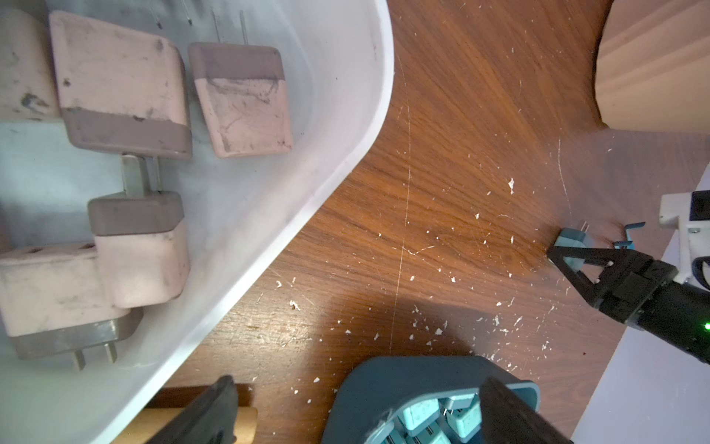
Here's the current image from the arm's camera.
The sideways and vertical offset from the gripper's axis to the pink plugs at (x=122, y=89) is 94 mm to the left and 91 mm up.
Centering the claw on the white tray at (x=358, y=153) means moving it 1 mm to the right and 67 mm up.
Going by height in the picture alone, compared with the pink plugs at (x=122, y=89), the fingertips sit lower.
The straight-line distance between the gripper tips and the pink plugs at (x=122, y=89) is 141 mm.
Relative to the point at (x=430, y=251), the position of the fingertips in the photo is lower.
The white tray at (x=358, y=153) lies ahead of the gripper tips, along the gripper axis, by 56 mm.
